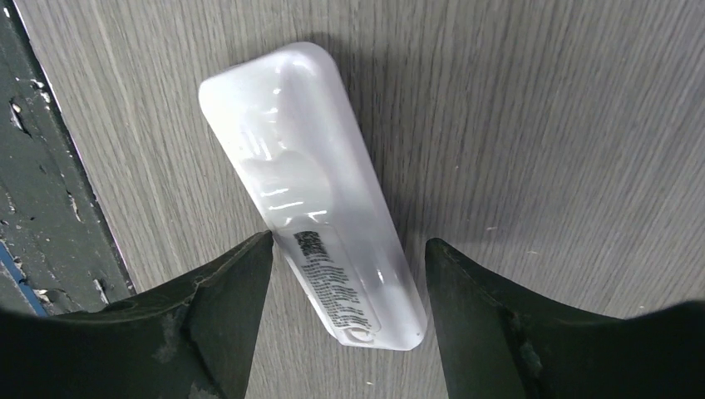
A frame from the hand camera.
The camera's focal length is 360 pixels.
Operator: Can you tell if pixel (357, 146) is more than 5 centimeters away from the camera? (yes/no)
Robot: Yes
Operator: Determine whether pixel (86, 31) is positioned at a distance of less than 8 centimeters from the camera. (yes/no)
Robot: No
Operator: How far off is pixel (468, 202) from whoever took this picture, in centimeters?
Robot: Somewhere near 14.4 centimeters.
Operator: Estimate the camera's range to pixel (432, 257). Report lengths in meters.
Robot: I'd estimate 0.130 meters.
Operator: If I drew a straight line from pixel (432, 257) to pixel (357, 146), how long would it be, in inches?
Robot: ~1.9 inches
